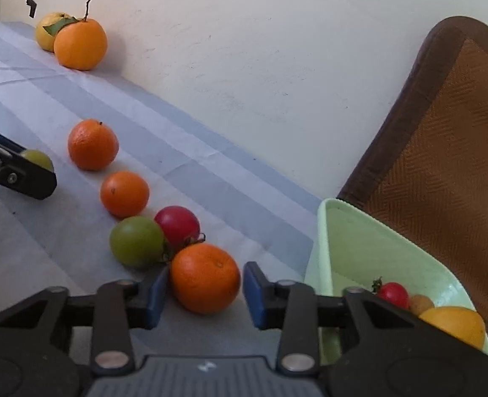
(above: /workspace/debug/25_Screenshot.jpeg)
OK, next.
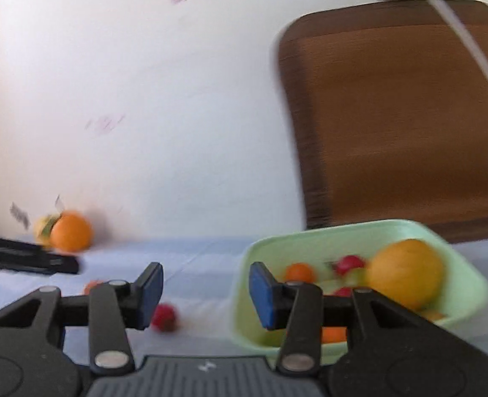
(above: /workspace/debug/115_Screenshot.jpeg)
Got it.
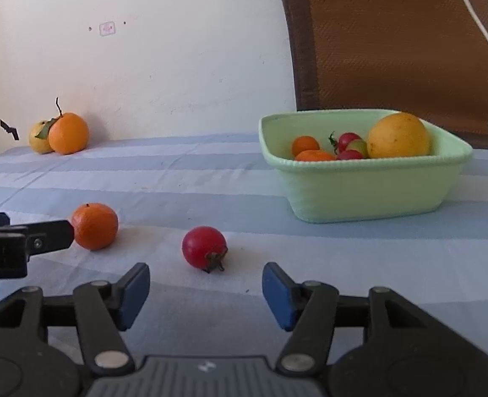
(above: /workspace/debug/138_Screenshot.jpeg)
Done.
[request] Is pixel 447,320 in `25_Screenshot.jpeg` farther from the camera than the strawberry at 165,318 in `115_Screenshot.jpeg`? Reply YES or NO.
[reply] NO
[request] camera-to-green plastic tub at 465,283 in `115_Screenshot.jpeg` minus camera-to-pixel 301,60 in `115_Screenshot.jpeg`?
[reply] roughly -0.205 metres
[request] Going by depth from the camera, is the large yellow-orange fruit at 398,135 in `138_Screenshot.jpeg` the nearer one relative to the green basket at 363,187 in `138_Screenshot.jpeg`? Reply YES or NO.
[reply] NO
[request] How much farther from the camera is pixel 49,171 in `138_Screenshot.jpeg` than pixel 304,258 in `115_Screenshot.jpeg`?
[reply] 0.109 metres
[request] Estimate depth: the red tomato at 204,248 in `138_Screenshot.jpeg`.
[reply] roughly 0.188 metres
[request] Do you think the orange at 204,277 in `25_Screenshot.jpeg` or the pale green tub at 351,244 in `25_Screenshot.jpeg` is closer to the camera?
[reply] the orange
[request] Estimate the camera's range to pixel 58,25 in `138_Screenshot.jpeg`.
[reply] roughly 0.482 metres
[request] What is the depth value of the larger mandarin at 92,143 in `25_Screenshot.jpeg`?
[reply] roughly 0.198 metres
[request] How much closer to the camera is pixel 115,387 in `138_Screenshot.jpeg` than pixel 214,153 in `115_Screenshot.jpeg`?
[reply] 0.440 metres
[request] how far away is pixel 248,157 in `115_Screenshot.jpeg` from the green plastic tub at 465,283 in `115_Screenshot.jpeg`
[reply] roughly 0.354 metres
